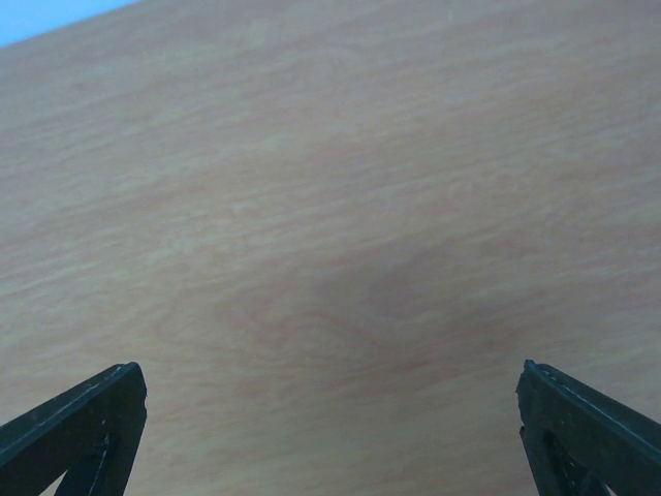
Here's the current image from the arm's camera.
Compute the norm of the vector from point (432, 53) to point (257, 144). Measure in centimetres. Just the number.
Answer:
12.9
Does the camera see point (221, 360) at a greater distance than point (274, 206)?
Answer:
no
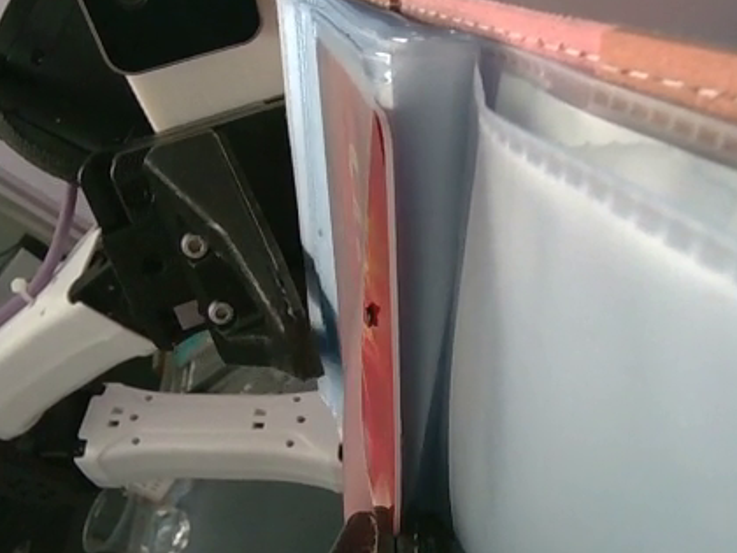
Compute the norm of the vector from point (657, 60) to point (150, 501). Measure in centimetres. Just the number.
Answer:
89.3
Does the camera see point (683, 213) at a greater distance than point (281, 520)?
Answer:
no
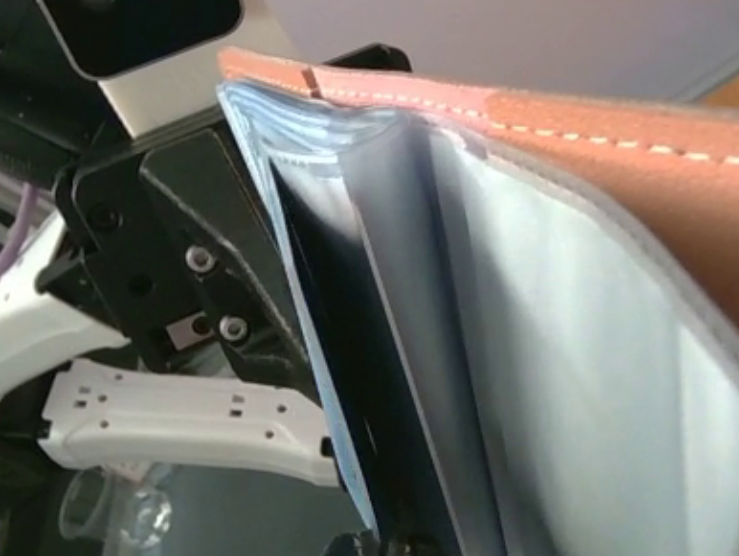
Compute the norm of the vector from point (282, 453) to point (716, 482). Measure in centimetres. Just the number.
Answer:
42.5
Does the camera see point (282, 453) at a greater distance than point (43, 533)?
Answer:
no
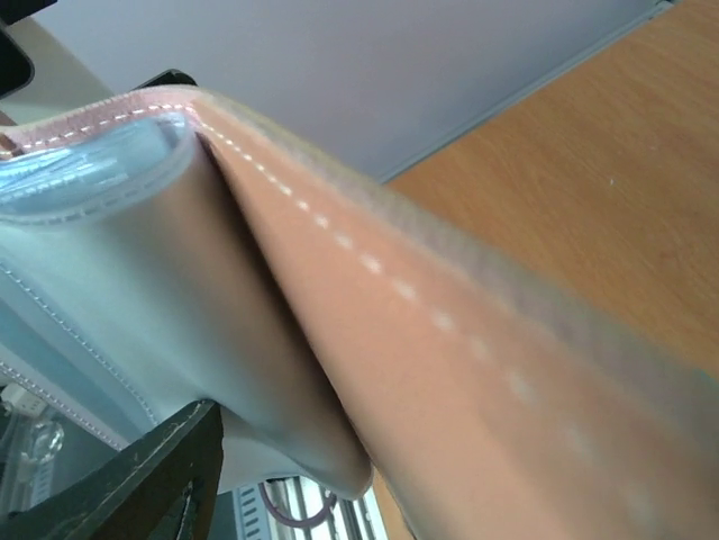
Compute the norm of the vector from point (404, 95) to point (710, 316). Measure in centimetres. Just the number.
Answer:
46.6
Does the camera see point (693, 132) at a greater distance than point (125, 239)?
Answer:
yes
